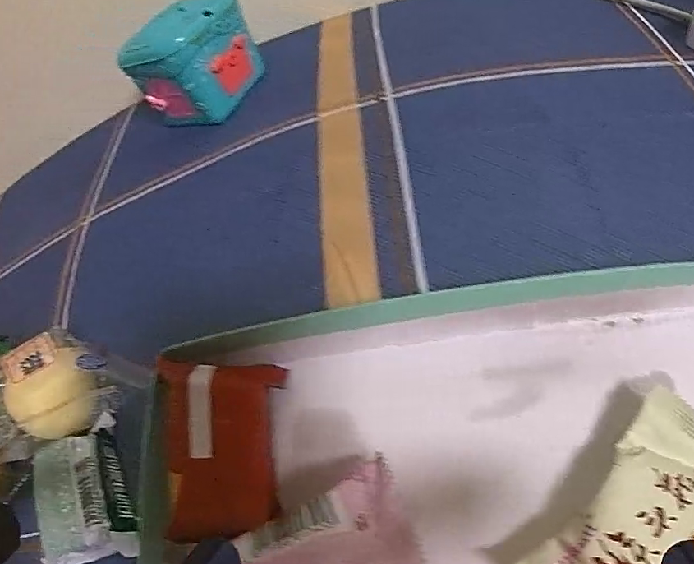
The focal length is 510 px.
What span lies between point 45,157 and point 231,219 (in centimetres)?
33.8

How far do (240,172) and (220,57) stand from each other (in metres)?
0.099

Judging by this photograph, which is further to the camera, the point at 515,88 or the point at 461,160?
the point at 515,88

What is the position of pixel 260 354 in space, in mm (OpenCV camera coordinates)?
(-38, 31, 218)

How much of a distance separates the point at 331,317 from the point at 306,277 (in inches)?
2.04

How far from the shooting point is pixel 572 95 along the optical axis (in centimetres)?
27.0

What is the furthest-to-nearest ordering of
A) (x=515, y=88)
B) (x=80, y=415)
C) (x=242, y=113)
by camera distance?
(x=242, y=113), (x=515, y=88), (x=80, y=415)

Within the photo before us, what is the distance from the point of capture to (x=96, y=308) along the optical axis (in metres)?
0.298

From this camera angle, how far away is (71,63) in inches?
15.87

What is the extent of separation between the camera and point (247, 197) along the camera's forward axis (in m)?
0.298

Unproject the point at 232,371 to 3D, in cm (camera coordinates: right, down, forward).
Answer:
(-4.7, 3.4, 20.0)

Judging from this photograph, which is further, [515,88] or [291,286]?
[515,88]

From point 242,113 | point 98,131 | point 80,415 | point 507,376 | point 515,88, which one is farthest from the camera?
point 98,131

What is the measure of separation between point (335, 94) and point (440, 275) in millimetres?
171

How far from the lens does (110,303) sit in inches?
11.59

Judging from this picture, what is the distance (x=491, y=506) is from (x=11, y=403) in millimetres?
237

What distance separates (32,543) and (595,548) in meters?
0.297

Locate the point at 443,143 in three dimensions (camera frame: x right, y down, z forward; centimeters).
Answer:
(5.1, -7.8, 27.2)

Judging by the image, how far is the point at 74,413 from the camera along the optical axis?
0.228m

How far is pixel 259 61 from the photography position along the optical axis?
37.3 cm

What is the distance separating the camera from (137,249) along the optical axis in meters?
0.312

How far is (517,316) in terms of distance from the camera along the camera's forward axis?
19.5 cm

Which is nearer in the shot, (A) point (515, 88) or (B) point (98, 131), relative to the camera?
(A) point (515, 88)
